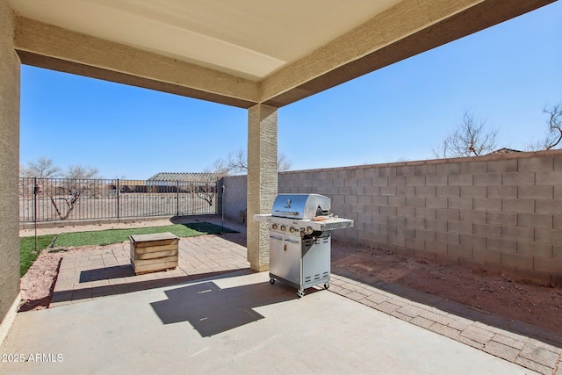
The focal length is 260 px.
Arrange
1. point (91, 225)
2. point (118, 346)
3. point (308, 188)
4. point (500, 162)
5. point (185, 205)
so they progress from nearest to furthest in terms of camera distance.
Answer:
point (118, 346), point (500, 162), point (308, 188), point (91, 225), point (185, 205)

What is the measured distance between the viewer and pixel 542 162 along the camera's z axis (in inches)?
152

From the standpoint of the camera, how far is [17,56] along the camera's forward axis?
2.82 metres

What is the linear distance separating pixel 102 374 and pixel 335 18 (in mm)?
3781

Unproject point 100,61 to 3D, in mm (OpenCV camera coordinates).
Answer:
(-2212, -1539, 3133)

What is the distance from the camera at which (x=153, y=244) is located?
4.43 m

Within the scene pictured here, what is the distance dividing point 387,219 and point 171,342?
5136 millimetres

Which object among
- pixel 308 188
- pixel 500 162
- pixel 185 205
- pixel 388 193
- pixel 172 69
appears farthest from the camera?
pixel 185 205

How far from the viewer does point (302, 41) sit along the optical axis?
3.11 metres

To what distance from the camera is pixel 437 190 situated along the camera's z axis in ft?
16.9

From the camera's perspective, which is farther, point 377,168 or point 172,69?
point 377,168

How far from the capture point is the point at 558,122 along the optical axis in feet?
35.8

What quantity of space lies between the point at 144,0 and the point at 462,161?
212 inches

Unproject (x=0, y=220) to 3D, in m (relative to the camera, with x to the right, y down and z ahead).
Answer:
(-2.57, 0.31, 2.35)

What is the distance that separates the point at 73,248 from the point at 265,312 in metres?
5.88

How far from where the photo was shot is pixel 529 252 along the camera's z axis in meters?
3.95

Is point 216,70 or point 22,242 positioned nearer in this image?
point 216,70

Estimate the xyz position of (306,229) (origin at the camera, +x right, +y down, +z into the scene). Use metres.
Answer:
(0.32, 0.53, 3.22)

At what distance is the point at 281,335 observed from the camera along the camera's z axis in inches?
99.6

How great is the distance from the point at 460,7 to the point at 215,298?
13.0 ft

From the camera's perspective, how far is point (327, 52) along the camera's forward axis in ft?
10.4

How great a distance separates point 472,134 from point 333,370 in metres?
14.2
